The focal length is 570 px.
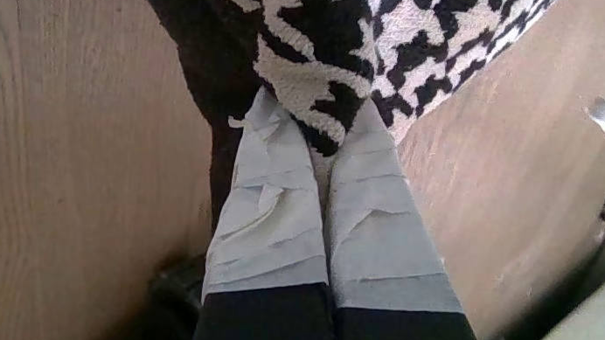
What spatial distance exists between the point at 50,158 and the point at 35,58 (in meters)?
0.076

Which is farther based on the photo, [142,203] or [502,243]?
[502,243]

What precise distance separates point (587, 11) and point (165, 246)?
81.9 cm

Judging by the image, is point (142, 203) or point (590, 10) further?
point (590, 10)

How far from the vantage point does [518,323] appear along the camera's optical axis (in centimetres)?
198.0

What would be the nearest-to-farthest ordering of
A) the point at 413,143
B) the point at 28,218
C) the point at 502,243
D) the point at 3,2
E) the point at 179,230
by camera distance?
the point at 3,2 < the point at 28,218 < the point at 179,230 < the point at 413,143 < the point at 502,243

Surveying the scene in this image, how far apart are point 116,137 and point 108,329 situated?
0.651 feet

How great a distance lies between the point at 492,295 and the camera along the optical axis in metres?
1.517

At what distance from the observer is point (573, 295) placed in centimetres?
219.7

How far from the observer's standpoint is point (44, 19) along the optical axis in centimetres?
32.1

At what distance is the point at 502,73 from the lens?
33.66 inches

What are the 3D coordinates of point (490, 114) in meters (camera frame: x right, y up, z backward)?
(0.287, 0.088, -0.900)

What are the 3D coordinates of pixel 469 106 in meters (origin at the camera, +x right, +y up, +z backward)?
(0.236, 0.093, -0.830)

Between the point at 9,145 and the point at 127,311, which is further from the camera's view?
the point at 127,311

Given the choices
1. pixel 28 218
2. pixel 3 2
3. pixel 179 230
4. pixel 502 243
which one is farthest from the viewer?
pixel 502 243

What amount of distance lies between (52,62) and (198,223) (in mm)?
225

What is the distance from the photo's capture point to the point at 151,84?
40.3 centimetres

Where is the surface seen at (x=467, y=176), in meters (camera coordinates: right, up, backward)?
(0.268, -0.008, -0.963)

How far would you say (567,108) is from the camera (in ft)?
3.735

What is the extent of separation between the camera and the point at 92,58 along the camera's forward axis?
35.8 cm

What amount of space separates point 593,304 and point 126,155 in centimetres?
179.9

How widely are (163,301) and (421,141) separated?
412 millimetres

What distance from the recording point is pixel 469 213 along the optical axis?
106.3 cm
